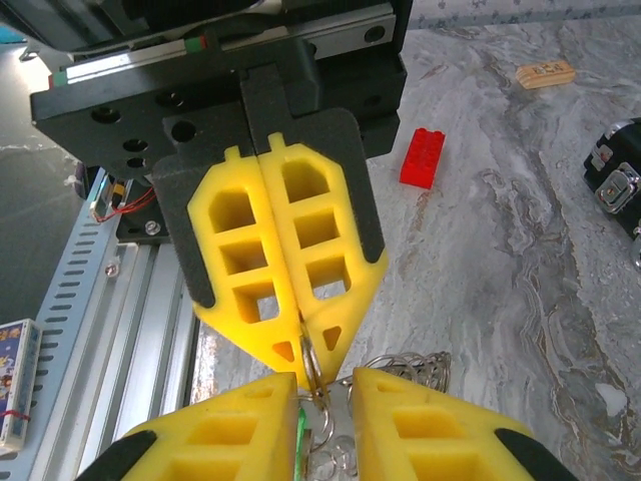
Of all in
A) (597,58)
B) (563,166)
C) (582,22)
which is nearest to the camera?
(563,166)

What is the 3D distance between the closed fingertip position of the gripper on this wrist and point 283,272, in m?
0.030

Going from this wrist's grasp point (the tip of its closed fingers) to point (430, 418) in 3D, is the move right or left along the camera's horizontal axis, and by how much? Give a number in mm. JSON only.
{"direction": "right", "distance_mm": 19}

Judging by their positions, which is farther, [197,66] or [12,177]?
[12,177]

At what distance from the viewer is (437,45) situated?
543mm

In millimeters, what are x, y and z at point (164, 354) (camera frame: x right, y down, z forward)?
(-120, 86, 297)

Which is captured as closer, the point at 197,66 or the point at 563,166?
the point at 197,66

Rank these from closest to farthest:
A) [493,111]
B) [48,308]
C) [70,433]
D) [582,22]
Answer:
[70,433] < [48,308] < [493,111] < [582,22]

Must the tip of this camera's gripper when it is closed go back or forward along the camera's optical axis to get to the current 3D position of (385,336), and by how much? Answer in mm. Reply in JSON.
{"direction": "forward", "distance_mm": 204}

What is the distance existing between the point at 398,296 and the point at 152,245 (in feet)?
0.739

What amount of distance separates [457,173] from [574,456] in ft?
0.834

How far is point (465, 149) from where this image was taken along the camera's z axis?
41.5cm

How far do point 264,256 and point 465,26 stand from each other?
65.4 centimetres

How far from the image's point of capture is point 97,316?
316mm

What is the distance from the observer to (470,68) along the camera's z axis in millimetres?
506

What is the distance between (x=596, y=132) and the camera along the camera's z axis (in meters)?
0.424

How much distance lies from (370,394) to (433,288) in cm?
25.7

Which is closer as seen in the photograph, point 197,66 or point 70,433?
point 197,66

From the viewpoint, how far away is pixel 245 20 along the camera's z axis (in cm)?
10.2

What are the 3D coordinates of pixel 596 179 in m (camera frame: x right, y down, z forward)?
(0.251, -0.056, 0.354)

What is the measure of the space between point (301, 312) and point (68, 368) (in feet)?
0.919

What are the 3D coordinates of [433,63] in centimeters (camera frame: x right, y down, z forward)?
(14.8, -23.5, 51.6)

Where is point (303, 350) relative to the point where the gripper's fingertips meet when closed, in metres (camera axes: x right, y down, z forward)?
(-0.006, -0.008, 0.004)

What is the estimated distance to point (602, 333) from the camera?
29.2 cm

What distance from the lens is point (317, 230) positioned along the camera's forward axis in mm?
101

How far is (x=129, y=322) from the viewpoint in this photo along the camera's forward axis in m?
0.313

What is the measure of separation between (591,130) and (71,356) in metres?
0.547
